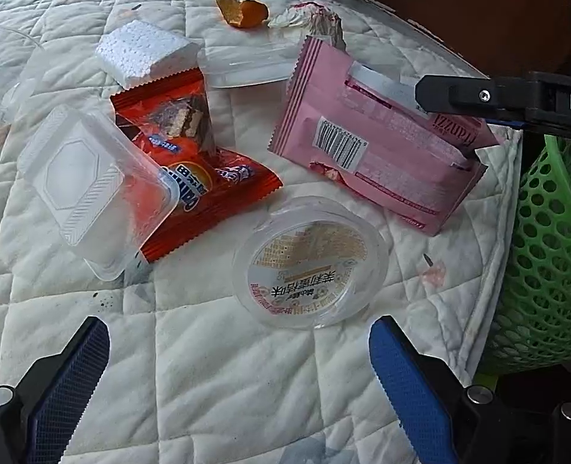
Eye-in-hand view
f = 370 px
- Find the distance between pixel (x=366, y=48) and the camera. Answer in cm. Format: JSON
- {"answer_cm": 34.6}
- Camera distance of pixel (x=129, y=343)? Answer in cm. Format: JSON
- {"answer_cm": 15.3}
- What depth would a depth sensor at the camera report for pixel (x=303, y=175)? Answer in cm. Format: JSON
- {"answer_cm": 23.2}
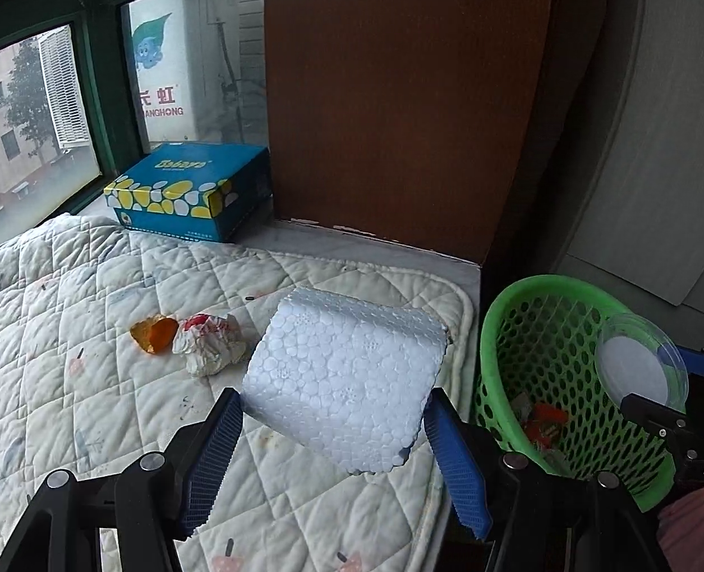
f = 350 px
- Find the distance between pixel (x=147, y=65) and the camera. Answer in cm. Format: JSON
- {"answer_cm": 68.7}
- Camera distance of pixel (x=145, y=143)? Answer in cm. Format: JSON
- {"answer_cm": 65.2}
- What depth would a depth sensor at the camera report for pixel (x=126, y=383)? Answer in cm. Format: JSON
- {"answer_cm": 27.9}
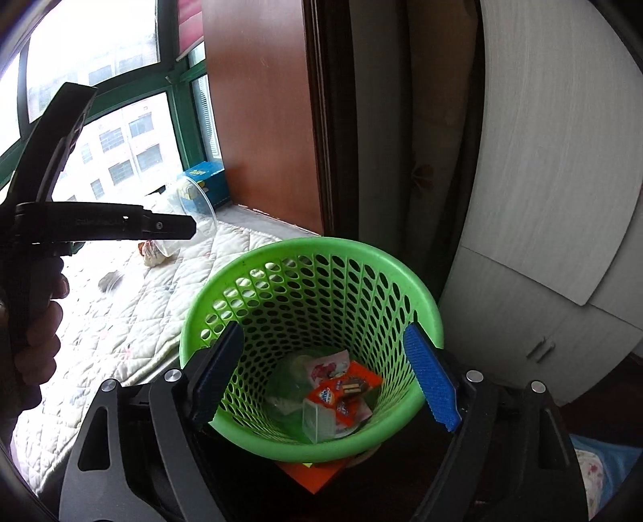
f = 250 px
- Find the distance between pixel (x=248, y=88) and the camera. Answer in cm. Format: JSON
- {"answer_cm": 34.3}
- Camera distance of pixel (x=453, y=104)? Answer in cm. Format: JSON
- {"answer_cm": 41.1}
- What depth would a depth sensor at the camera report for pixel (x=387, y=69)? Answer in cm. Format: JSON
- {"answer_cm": 38.4}
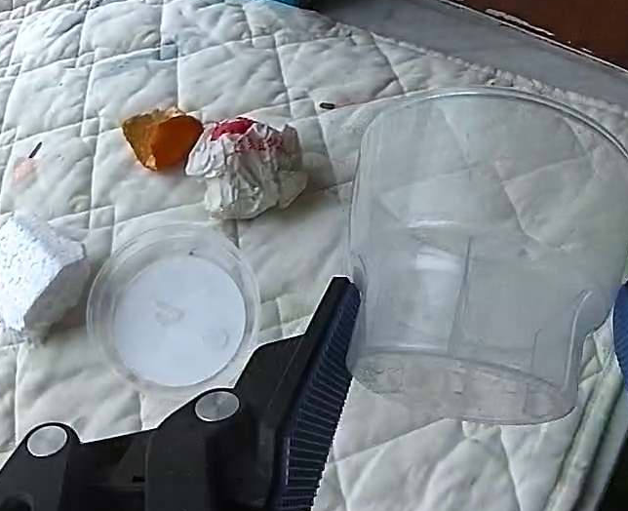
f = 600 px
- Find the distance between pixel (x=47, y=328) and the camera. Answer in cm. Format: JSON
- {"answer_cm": 32.1}
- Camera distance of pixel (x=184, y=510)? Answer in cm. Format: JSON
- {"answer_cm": 7.0}
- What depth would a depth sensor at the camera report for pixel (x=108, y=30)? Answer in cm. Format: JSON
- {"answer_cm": 45.6}
